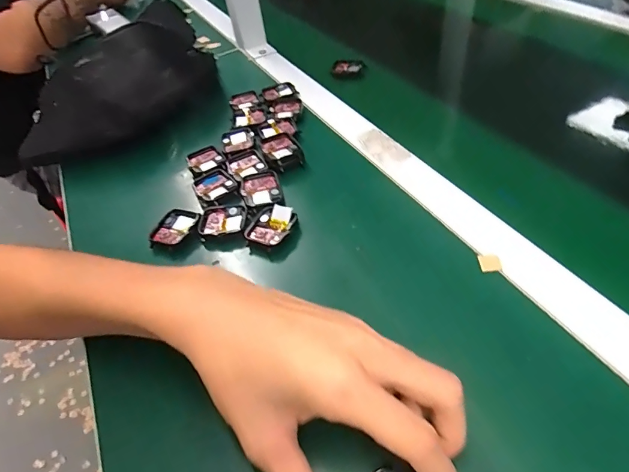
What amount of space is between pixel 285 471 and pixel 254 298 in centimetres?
8.8

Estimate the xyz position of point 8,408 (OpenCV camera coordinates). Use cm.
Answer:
(-80.8, 45.6, 106.7)

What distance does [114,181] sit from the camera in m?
0.47

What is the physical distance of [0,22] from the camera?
2.163ft

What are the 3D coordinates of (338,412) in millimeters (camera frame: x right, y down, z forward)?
(11, 81, 186)

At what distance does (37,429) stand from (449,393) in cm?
121.1

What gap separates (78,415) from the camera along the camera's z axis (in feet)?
3.41

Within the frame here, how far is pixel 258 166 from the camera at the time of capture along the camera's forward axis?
0.42m

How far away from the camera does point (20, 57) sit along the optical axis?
27.63 inches

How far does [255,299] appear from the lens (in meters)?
0.23

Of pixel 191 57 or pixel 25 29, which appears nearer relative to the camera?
pixel 191 57

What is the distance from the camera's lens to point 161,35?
0.53 metres

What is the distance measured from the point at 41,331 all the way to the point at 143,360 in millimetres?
80

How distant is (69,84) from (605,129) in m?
1.01

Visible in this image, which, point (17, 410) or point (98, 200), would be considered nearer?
point (98, 200)

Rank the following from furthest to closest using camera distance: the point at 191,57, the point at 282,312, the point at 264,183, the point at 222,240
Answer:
the point at 191,57 → the point at 264,183 → the point at 222,240 → the point at 282,312

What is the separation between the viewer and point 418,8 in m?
1.11

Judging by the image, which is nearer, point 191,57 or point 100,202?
point 100,202

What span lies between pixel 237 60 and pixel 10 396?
110.3 centimetres

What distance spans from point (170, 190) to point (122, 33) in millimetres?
214

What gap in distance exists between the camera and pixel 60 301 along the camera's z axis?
25.9 cm

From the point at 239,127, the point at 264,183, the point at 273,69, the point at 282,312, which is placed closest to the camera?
the point at 282,312

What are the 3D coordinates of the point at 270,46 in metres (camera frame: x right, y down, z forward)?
(-0.067, -0.291, 0.622)
